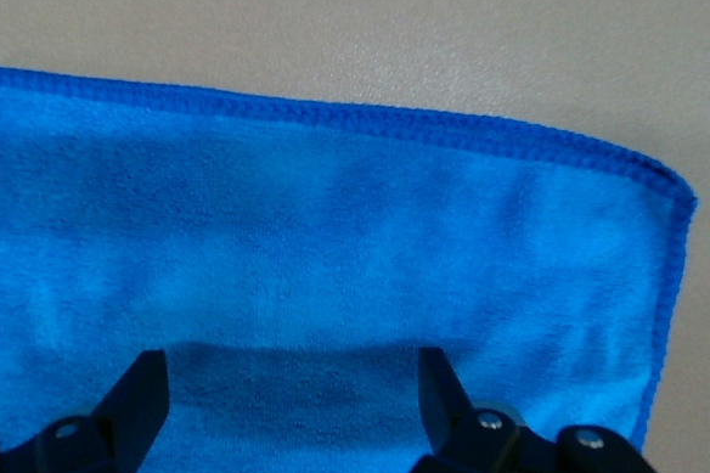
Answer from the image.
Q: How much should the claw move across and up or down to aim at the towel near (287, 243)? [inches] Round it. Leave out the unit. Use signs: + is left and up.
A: 0, 2
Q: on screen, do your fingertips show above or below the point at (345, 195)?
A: below
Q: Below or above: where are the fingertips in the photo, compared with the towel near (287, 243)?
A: below
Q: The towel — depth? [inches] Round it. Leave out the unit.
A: 6
